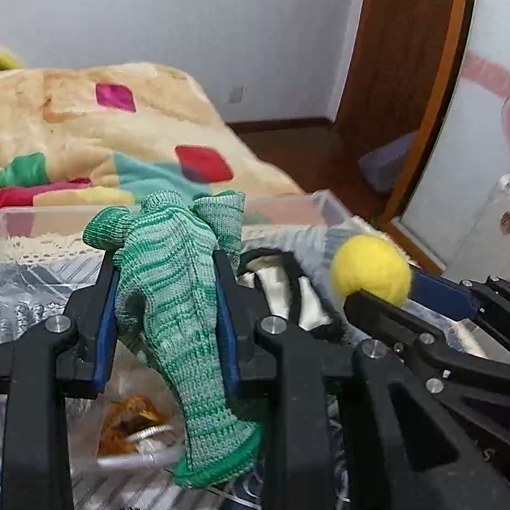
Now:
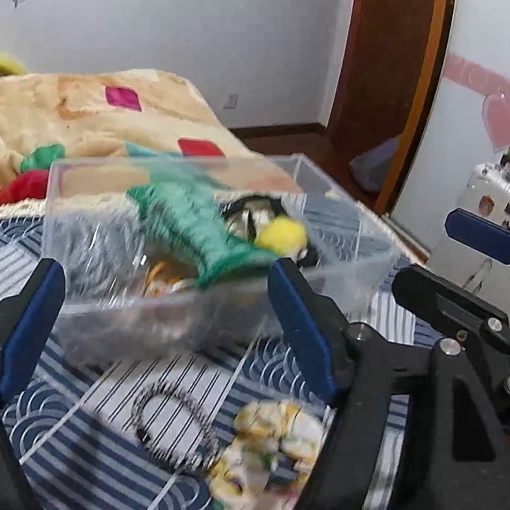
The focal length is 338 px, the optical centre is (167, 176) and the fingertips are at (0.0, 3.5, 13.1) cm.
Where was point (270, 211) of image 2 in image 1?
[280, 269]
